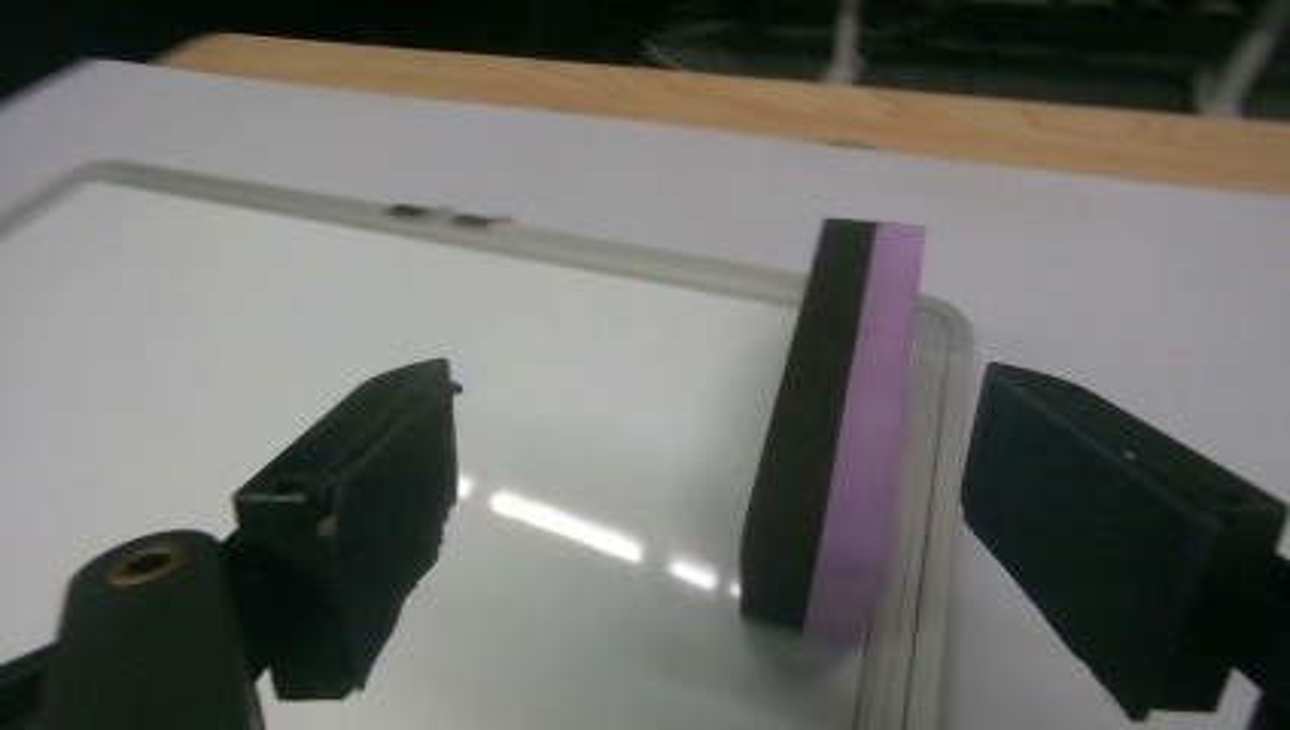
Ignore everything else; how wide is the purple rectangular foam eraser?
Roughly 27 mm.
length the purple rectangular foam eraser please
close to 109 mm
